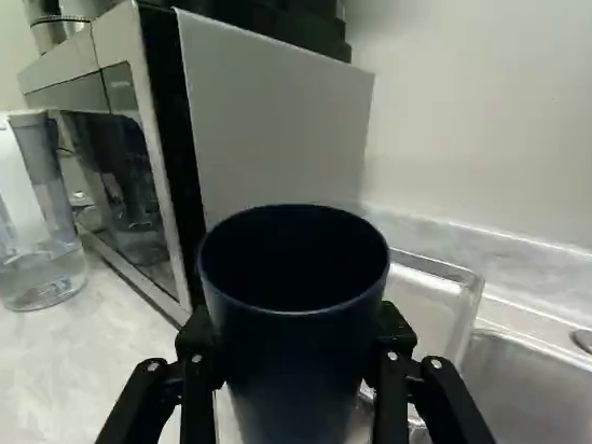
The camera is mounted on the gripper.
Input: How far are the spot at pixel (528,122) and the spot at pixel (299,83) from each other (millimetres)? A rough figure will do. Reply in plain English.
Output: roughly 348 millimetres
Input: Need the camera-distance difference: the spot at pixel (157,288) minus the spot at pixel (196,197). Use millimetres. A rough figure will do. Reply in plain English.
Output: Looks like 80 millimetres.
Input: I need the depth offset of the spot at pixel (443,176) relative to the spot at pixel (528,122), please. Use millimetres. A rough figure will do. Reply in plain English.
Output: 84 millimetres more distance.
